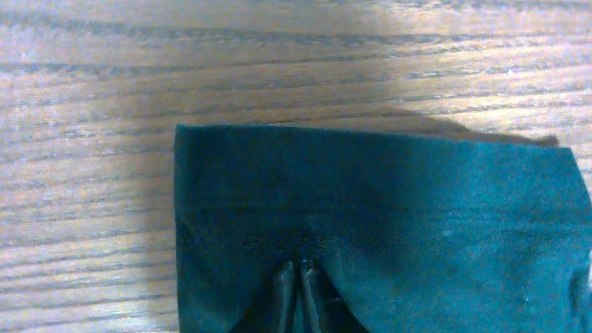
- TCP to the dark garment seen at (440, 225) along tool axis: 11 millimetres
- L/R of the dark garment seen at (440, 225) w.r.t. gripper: right
